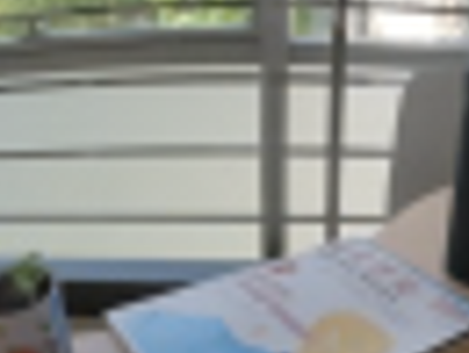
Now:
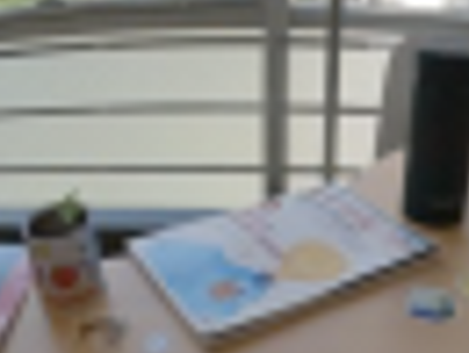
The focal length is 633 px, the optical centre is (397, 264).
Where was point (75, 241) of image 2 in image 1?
[37, 317]
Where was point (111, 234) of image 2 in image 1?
[98, 292]
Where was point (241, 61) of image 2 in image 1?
[237, 99]
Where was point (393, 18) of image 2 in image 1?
[396, 52]
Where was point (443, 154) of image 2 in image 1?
out of view
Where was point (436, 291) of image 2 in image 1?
out of view
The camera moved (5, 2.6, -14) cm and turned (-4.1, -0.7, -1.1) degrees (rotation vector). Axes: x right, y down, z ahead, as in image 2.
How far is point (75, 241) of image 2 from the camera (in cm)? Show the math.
Same point in image 1: (37, 317)
Lens distortion: too large to triangulate
Estimated depth ~ 53.0 cm
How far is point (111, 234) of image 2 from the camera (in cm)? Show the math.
Same point in image 1: (98, 292)
Lens distortion: too large to triangulate
Estimated depth ~ 188.4 cm
